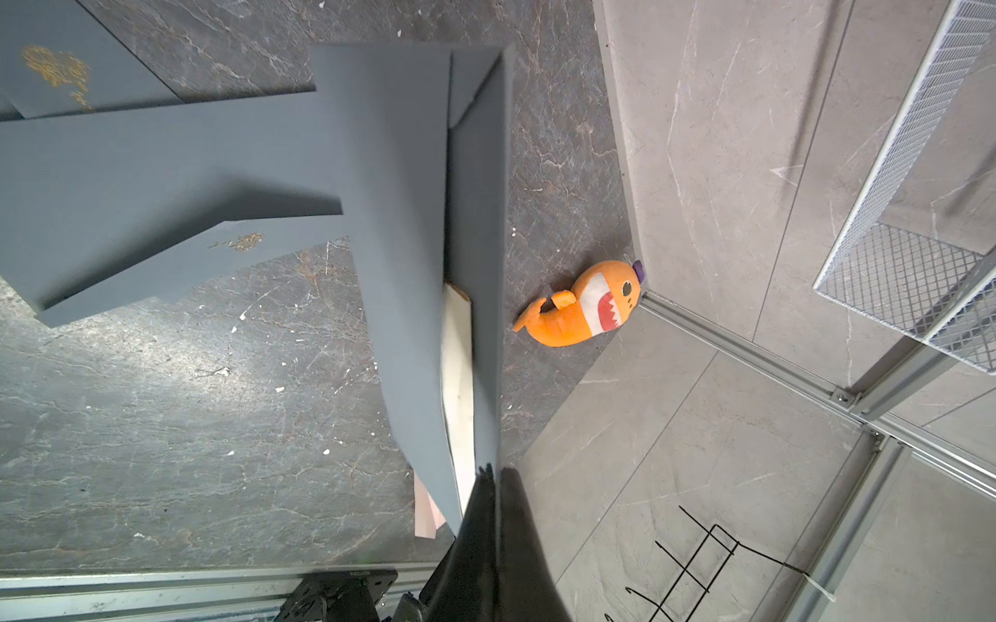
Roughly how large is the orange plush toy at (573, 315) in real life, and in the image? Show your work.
Real span ≈ 21.3 cm
Edge pixels: (535, 338), (643, 274)
Apparent span = √((643 - 535)² + (338 - 274)²) = 126 px
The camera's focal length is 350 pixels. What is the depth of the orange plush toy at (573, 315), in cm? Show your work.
Depth = focal length × real span / apparent span = 350 × 21.3 / 126 = 59.2 cm
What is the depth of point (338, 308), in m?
0.34
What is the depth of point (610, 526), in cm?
71.9
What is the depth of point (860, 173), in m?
0.36
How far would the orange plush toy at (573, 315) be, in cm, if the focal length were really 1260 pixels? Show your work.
Depth = focal length × real span / apparent span = 1260 × 21.3 / 126 = 213.0 cm
